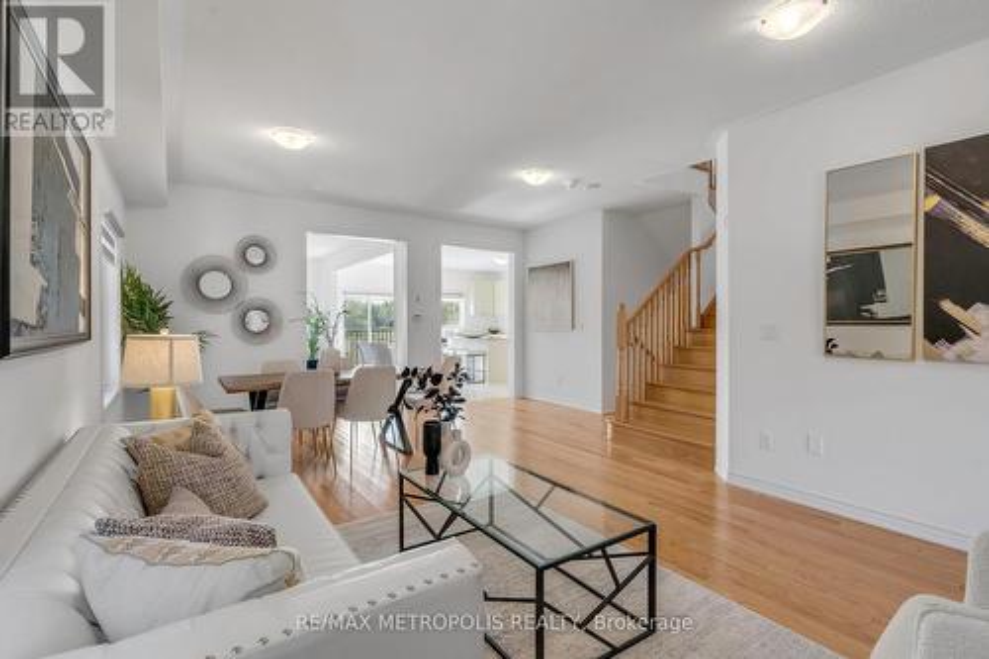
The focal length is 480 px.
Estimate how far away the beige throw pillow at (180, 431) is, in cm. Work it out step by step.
Endpoints: (142, 439), (209, 411)
Physical size ≈ 28.4 cm
Size in the image = √((209 - 142)² + (439 - 411)²) = 73 px
Depth = focal length × physical size / size in the image = 480 × 28.4 / 73 = 186.7 cm
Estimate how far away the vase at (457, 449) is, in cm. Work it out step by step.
Endpoints: (459, 429), (453, 476)
Physical size ≈ 23.4 cm
Size in the image = √((459 - 453)² + (476 - 429)²) = 47 px
Depth = focal length × physical size / size in the image = 480 × 23.4 / 47 = 239.0 cm
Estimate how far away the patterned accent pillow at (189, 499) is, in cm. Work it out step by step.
Endpoints: (159, 512), (214, 513)
Physical size ≈ 17.4 cm
Size in the image = √((214 - 159)² + (513 - 512)²) = 55 px
Depth = focal length × physical size / size in the image = 480 × 17.4 / 55 = 151.9 cm
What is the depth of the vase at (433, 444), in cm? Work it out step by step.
Endpoints: (432, 419), (432, 475)
Physical size ≈ 28.0 cm
Size in the image = 475 - 419 = 56 px
Depth = focal length × physical size / size in the image = 480 × 28.0 / 56 = 240.0 cm
